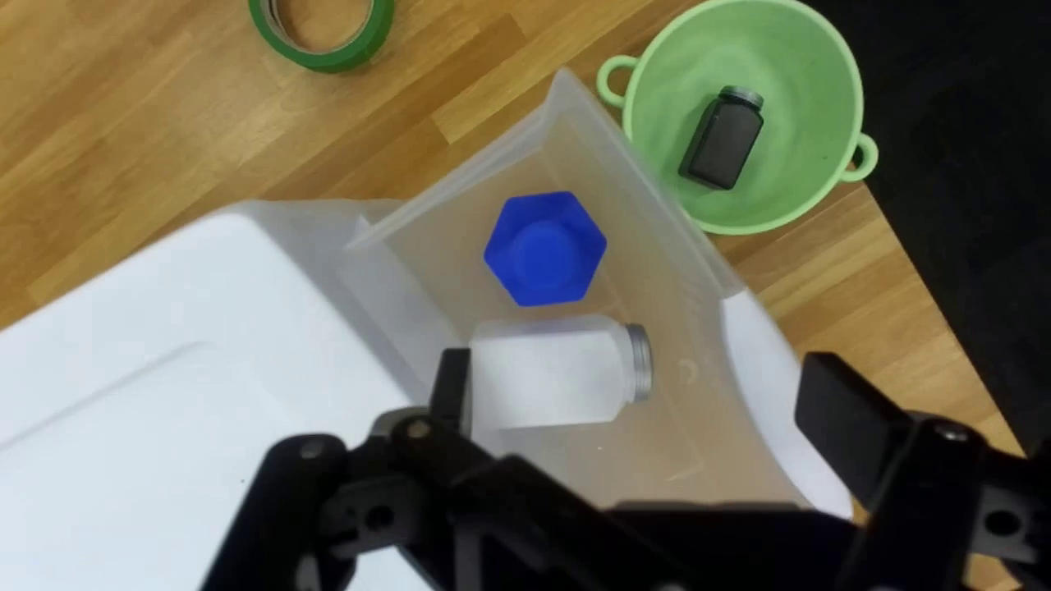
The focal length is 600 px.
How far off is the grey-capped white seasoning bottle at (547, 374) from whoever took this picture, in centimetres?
It's 21.9 cm away.
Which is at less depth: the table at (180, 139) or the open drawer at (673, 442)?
the open drawer
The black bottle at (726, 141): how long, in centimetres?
Somewhere around 7.0 cm.
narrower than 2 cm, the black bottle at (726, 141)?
no
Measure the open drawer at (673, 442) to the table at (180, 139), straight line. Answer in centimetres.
Just about 44.0 cm.
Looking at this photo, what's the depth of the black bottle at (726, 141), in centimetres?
The depth is 42.2 cm.
